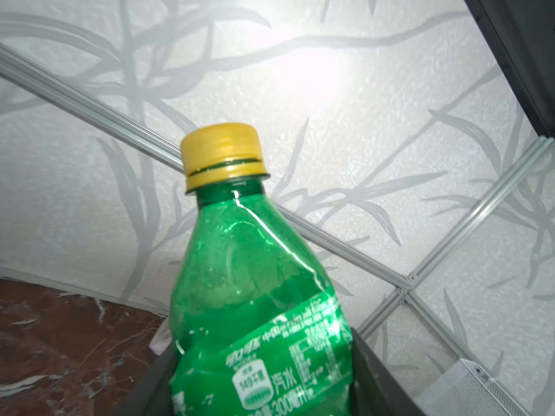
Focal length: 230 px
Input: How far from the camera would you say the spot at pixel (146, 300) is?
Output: 60.6 centimeters.
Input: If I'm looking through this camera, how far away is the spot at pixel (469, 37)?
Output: 52.9 centimeters.
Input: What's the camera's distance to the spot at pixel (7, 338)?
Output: 38.9 centimeters.
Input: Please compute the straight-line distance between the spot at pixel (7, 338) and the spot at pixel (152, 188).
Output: 34.2 centimeters.
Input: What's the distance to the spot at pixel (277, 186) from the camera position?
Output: 57.2 centimeters.
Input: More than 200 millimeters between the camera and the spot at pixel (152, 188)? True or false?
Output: True.
